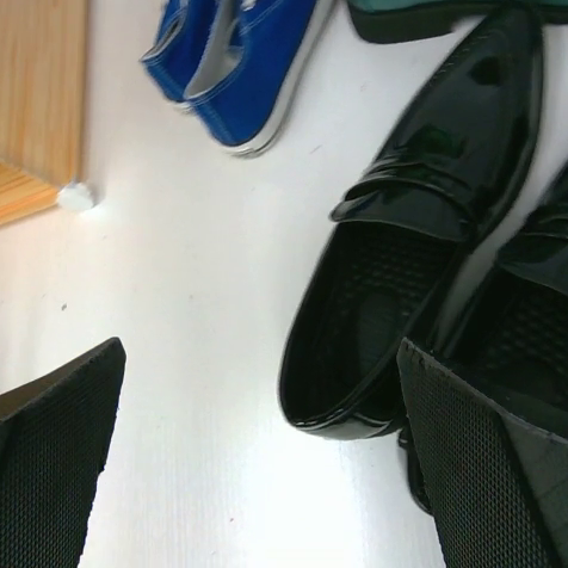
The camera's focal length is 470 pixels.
Input: To tow the black shoe located at 443,180 closer to the centre of the photo, which side of it should the rope be tied to, right or left?
Output: Left
Input: Is it false that the blue sneaker located at 263,37 is closer to the camera than the black shoe located at 443,180?
Output: Yes
Input: If the white round corner connector located at 74,197 stays put and the blue sneaker located at 263,37 is nudged sideways toward it, is the blue sneaker located at 263,37 nudged right or left?
Output: Left
Input: With view-space z negative in front of the camera, would the black shoe located at 443,180 or the white round corner connector located at 74,197 have a z of greater magnitude? Answer the black shoe located at 443,180 or the white round corner connector located at 74,197.
Output: The white round corner connector
Input: To keep the black shoe located at 443,180 from colliding with the blue sneaker located at 263,37, which sideways direction in the image should it not be moved, left or right?
Output: Left
